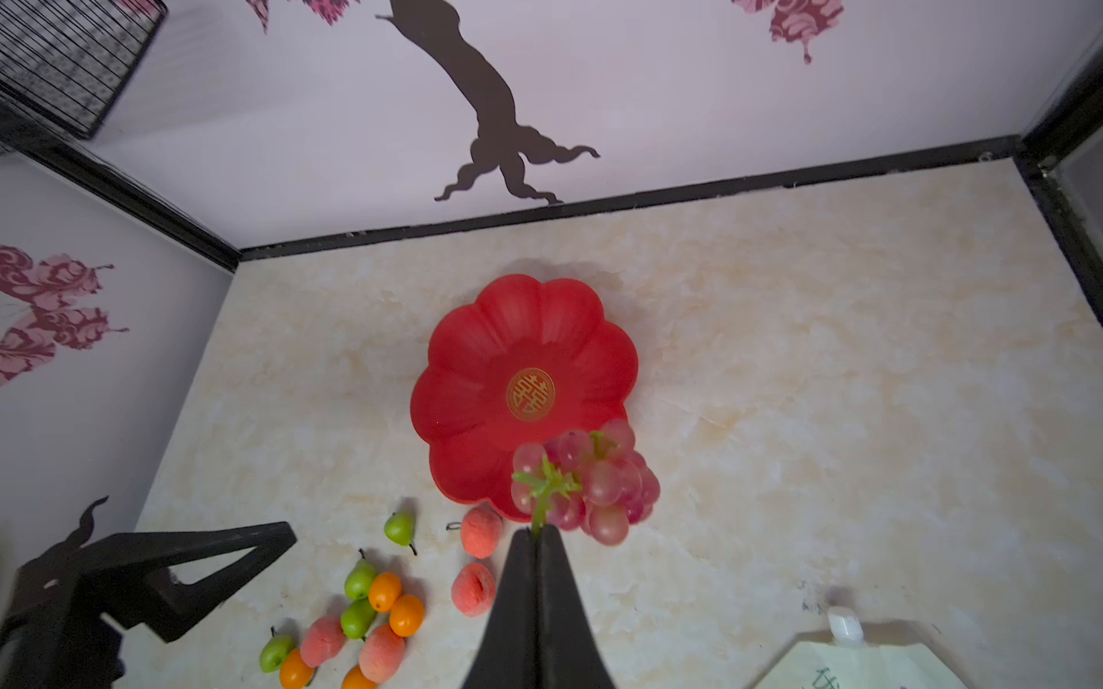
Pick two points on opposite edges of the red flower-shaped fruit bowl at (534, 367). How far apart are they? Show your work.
True span ≈ 25.1 cm
Opposite edges: (432, 475), (599, 300)
Span in the image = √((599 − 432)² + (475 − 300)²) = 242 px
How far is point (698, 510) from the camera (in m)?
0.37
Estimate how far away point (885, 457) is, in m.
0.35
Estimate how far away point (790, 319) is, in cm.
41.3
